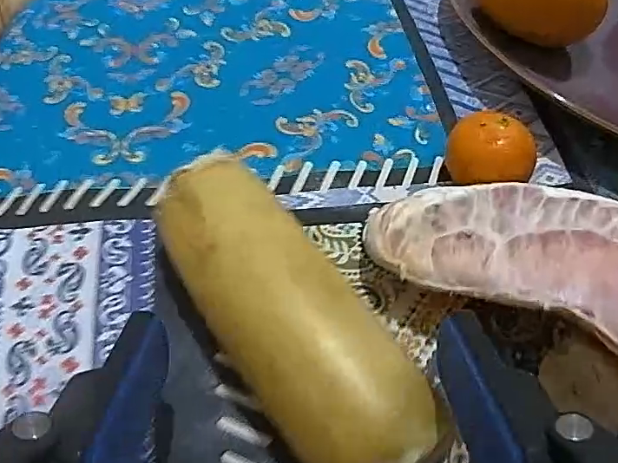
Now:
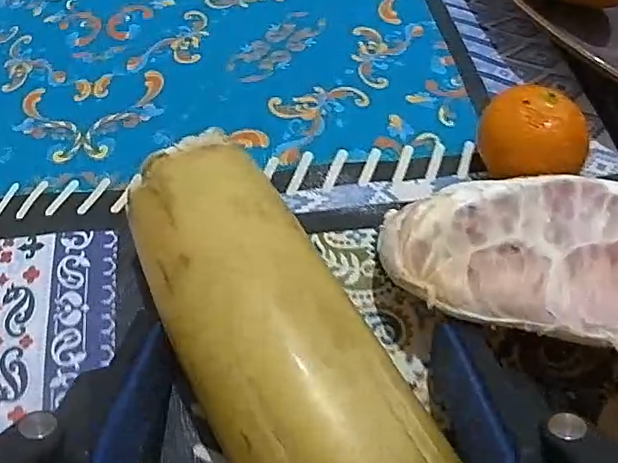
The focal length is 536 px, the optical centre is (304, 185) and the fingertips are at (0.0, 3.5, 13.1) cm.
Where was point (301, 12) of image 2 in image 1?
[303, 46]
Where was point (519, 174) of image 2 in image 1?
[476, 182]
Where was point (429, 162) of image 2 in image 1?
[405, 172]
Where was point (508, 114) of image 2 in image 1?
[469, 134]
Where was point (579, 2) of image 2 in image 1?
[537, 42]
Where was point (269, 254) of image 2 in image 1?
[280, 243]
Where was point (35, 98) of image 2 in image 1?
[76, 110]
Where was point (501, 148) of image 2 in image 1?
[463, 161]
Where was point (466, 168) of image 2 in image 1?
[435, 177]
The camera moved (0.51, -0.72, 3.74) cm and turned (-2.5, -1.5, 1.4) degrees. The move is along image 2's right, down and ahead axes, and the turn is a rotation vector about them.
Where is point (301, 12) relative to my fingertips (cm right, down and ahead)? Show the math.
In image 1: (303, 46)
Lens distortion: small
Without the rotation = (303, 46) rotated by (2.5, 1.5, -1.4) degrees = (313, 21)
Disparity in x = 313 − 301 = 12 px
Pixels from centre = 313 − 304 = 9 px
Depth = (focal length × move right − pixels from centre × move ahead) ÷ disparity = (536 × 0.51 − 9 × 3.74) ÷ 12 = (273.36 − 33.66) ÷ 12 = 239.7 ÷ 12 = 20.0 cm
Right of the camera ≈ -0.1 cm
Down from the camera ≈ -6.7 cm
From the fingertips = (right, down, depth) − fingertips = (-0.1, -6.7, 20.0) − (0.0, 3.5, 13.1) = (-0.1, -10.2, 6.9) cm
If I closed now, would that point be between the fingertips? no
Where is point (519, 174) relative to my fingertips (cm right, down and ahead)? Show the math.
In image 1: (476, 182)
Lens distortion: too large to triangulate
Depth ≈ 13.8 cm
Right of the camera ≈ 5.9 cm
Down from the camera ≈ -0.3 cm
From the fingertips = (right, down, depth) − fingertips = (5.9, -0.3, 13.8) − (0.0, 3.5, 13.1) = (5.9, -3.8, 0.7) cm
If I closed now, would that point be between the fingertips? no
